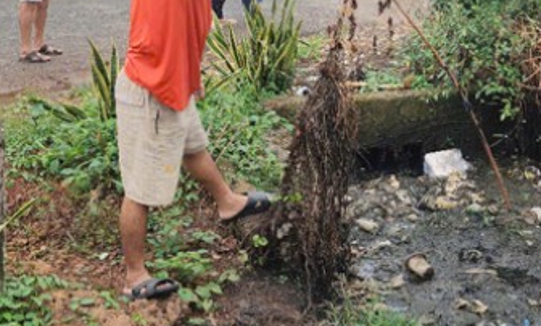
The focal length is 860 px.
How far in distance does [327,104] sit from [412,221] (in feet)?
5.01

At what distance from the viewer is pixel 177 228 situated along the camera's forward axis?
414cm

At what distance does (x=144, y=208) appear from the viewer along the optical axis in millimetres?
3560

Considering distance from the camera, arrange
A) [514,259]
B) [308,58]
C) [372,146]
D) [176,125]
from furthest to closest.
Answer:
[308,58]
[372,146]
[514,259]
[176,125]

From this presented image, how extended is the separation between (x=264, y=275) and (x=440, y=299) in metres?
0.85

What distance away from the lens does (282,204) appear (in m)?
3.86

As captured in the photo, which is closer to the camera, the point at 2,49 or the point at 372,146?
the point at 372,146

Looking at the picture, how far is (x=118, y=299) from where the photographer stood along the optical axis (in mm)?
3589

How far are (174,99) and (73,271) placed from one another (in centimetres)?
89

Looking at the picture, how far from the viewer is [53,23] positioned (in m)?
9.32

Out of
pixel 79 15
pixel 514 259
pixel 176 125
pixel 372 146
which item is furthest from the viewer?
pixel 79 15

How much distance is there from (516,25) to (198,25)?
265cm

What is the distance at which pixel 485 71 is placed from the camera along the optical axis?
17.3 feet

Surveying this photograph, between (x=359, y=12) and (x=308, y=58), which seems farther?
(x=359, y=12)

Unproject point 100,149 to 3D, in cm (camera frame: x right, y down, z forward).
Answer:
(-82, -7, 439)

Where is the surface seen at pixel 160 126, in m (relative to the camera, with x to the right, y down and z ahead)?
(-0.43, -0.15, 3.49)

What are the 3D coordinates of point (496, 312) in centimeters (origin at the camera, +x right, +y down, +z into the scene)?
(105, 70, 396)

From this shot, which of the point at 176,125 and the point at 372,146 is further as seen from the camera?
the point at 372,146

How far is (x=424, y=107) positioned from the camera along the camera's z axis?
18.2ft

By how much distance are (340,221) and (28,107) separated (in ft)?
7.46

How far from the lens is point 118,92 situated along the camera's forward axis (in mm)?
3526

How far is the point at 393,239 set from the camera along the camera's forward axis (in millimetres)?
4752

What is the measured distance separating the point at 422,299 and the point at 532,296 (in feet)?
1.76
